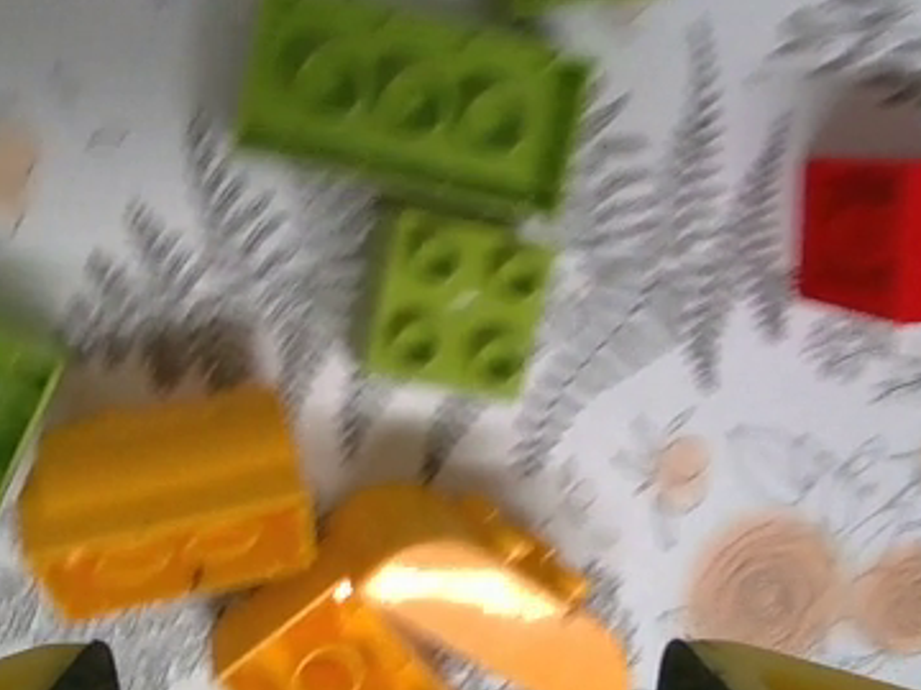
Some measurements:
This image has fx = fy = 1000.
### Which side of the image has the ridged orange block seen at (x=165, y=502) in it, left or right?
left

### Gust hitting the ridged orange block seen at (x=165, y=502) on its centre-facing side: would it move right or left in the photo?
left

